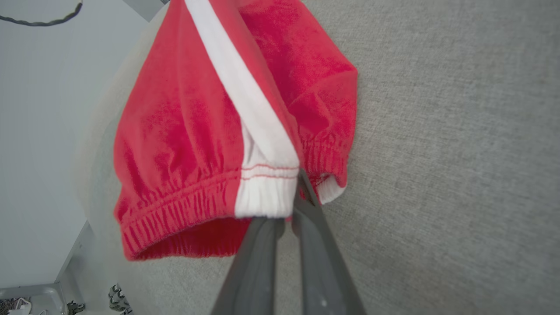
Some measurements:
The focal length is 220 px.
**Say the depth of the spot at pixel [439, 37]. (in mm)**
131mm

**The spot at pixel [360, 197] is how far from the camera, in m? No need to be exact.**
0.12m

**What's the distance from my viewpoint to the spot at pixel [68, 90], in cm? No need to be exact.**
71cm

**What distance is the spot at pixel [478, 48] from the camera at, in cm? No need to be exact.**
12cm

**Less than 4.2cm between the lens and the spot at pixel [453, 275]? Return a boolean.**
false

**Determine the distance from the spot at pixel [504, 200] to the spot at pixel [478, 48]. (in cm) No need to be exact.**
9cm

